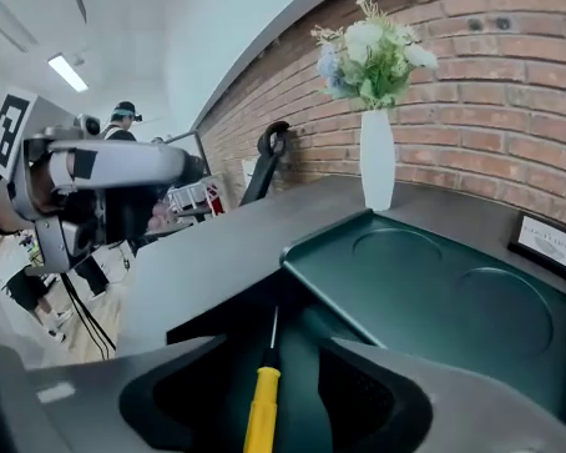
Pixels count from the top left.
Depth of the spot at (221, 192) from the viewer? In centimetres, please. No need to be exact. 255 cm
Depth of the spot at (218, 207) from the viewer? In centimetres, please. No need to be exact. 256 cm
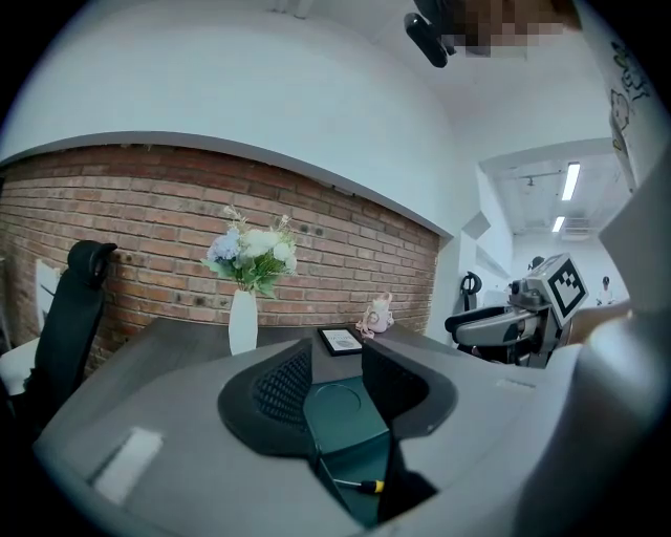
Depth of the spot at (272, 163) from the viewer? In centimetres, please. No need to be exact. 53 cm
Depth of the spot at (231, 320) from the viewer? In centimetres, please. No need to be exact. 34 cm
